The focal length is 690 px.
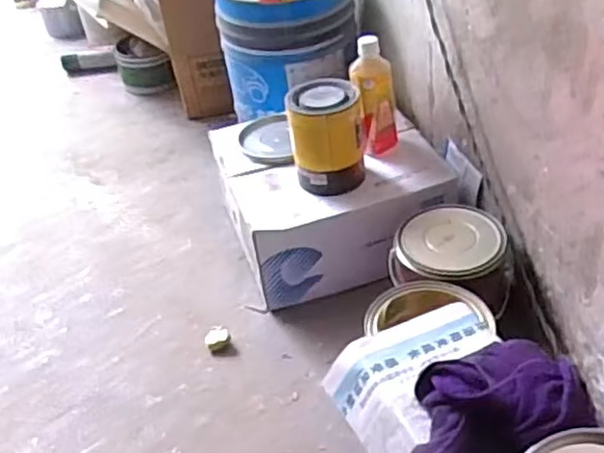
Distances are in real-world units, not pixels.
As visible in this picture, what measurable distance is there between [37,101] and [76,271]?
30.35 inches

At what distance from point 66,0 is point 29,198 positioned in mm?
824

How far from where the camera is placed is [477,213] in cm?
98.2

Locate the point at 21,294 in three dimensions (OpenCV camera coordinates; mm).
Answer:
(-486, 120, 1224)

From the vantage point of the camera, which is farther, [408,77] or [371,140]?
[408,77]

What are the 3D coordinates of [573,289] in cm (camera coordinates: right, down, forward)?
(35.1, 8.1, 86.6)

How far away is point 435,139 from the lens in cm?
121.1

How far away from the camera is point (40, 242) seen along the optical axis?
1.33 m

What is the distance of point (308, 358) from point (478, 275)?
0.29m

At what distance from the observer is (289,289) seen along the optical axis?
110.6 cm

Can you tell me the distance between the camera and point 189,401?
99.6cm

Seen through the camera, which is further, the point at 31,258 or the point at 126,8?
the point at 126,8

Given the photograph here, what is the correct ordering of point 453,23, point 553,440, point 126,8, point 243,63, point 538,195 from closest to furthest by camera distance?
point 553,440, point 538,195, point 453,23, point 243,63, point 126,8

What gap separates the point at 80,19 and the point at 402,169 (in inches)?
53.20

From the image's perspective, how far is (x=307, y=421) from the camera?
3.084 feet

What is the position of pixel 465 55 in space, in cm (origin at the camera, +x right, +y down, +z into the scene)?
(24.2, -25.3, 101.8)

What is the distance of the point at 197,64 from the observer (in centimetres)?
158.9

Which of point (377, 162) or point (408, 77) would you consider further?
point (408, 77)

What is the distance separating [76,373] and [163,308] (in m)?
0.18

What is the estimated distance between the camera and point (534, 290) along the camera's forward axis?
3.088 ft

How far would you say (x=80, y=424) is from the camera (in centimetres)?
98.0

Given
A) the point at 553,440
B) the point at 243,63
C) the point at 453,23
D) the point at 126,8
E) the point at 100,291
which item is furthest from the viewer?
the point at 126,8

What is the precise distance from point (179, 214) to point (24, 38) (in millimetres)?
1178
